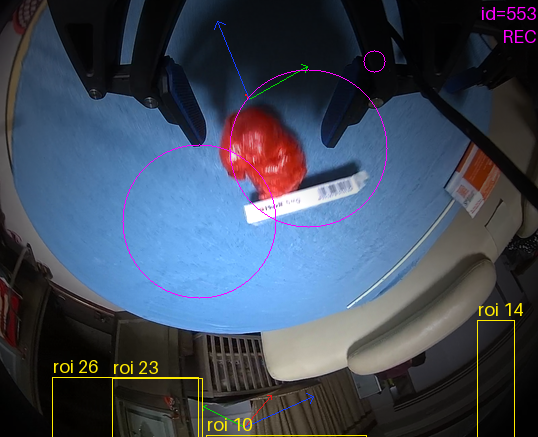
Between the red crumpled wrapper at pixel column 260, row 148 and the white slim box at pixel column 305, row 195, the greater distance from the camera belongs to the white slim box.
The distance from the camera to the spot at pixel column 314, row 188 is 168 millimeters.
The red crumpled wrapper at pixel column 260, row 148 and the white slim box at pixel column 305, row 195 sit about 60 millimeters from each other.
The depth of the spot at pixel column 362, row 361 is 411 millimeters.
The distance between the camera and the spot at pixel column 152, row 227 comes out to 207 millimeters.
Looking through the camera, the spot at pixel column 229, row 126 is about 134 millimeters away.
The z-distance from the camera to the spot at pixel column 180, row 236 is 223 millimeters.
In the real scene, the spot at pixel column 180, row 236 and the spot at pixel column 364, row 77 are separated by 228 millimeters, point to point.
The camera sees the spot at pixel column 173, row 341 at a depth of 1235 millimeters.
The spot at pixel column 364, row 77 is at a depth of 63 millimeters.
